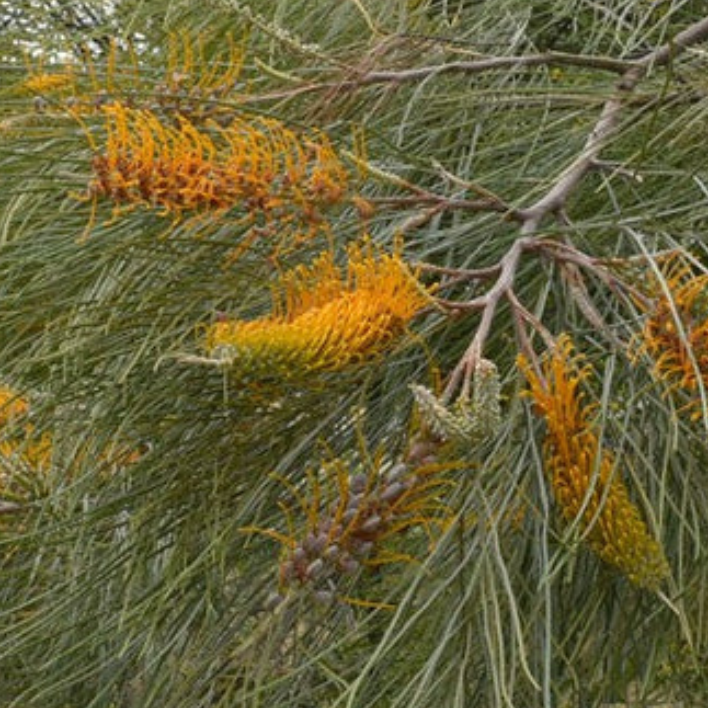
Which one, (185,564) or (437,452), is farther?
(185,564)

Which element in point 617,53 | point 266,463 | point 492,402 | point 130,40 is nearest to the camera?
point 492,402

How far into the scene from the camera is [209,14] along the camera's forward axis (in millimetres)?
1066

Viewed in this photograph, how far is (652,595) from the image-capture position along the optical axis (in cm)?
80

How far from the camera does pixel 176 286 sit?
79cm

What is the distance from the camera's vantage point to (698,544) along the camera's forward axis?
70cm

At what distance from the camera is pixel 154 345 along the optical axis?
31.0 inches

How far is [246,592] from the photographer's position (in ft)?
2.63

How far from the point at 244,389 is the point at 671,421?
16cm

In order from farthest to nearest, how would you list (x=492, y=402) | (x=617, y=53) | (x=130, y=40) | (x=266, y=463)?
1. (x=617, y=53)
2. (x=130, y=40)
3. (x=266, y=463)
4. (x=492, y=402)

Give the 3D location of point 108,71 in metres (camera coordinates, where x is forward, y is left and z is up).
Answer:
(0.80, 0.11, 0.12)

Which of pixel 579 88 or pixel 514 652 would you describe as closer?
pixel 514 652

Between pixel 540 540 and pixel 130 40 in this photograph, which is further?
pixel 130 40

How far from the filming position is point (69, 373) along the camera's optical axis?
823mm

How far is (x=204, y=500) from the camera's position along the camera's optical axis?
782 millimetres

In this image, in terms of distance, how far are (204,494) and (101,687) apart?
380mm

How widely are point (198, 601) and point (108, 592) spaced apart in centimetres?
11

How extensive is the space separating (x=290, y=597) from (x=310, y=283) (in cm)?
13

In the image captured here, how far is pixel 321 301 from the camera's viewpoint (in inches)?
25.2

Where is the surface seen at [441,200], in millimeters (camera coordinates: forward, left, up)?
(777, -37, 65)

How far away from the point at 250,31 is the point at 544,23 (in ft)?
1.62

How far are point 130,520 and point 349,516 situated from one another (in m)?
0.24

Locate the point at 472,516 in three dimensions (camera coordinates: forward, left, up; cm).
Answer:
(71, -5, -6)
